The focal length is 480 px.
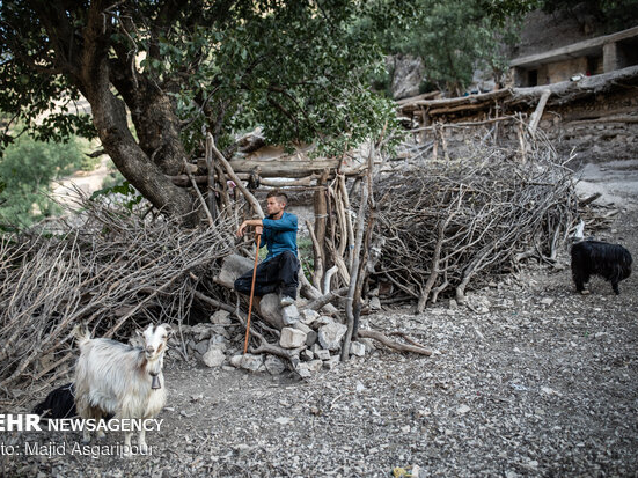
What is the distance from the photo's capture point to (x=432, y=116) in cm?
1474

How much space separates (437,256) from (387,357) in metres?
2.08

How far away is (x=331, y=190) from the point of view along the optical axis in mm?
6003

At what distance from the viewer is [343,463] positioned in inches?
114

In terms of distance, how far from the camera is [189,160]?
260 inches

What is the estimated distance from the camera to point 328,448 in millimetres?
3065

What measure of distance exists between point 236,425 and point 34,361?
5.24 feet

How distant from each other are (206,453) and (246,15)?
211 inches

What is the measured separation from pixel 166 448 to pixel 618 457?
2713mm

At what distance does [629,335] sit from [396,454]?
9.08ft

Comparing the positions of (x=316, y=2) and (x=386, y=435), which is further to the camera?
(x=316, y=2)

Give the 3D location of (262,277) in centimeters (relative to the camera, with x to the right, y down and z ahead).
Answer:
(-56, 38, 472)

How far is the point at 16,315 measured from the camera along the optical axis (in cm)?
333

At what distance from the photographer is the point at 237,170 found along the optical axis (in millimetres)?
5978

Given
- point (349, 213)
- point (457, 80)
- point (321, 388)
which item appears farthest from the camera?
point (457, 80)

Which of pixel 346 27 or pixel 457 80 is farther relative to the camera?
pixel 457 80

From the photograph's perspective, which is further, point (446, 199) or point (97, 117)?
point (446, 199)

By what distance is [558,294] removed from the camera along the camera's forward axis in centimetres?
572

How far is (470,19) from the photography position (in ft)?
58.9

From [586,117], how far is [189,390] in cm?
1244

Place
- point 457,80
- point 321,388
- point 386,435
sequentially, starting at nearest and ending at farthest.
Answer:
point 386,435
point 321,388
point 457,80

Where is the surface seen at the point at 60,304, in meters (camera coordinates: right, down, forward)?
(-2.22, 0.57, 4.07)

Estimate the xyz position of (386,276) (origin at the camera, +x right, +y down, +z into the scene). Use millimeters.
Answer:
(886, 490, 6379)
